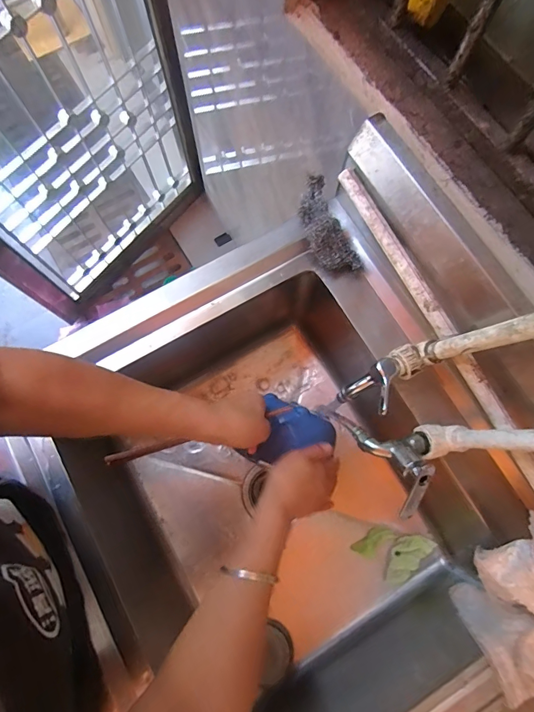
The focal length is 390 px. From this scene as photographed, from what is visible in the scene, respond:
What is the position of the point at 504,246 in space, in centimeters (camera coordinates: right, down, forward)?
(26.8, -12.3, 44.1)

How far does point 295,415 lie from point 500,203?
35.6cm

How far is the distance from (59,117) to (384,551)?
3.531 feet

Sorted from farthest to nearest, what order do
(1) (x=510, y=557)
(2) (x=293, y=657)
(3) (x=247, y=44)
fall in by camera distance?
(3) (x=247, y=44)
(2) (x=293, y=657)
(1) (x=510, y=557)

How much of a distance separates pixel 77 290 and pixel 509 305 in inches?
48.42

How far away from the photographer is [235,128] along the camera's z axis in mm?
1238

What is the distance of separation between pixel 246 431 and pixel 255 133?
3.820 feet

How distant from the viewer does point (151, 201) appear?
1.282 m

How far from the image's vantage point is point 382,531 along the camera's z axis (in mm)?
675

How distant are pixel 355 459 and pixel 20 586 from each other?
0.562 meters

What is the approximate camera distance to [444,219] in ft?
1.378

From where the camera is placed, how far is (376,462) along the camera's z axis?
2.305 ft

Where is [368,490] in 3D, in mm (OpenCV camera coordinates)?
(180, 239, 695)

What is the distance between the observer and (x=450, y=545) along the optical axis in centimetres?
65.3

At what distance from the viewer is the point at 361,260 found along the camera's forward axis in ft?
1.771

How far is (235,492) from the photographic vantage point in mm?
688

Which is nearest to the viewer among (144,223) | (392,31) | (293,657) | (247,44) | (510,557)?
(510,557)

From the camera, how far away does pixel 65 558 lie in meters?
0.437

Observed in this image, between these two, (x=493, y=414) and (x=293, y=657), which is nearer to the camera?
(x=493, y=414)

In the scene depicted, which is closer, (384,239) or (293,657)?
(384,239)

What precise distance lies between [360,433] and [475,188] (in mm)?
314

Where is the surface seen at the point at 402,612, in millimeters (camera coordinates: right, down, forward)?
(215, 407, 621)

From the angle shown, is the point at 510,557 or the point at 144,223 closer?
the point at 510,557
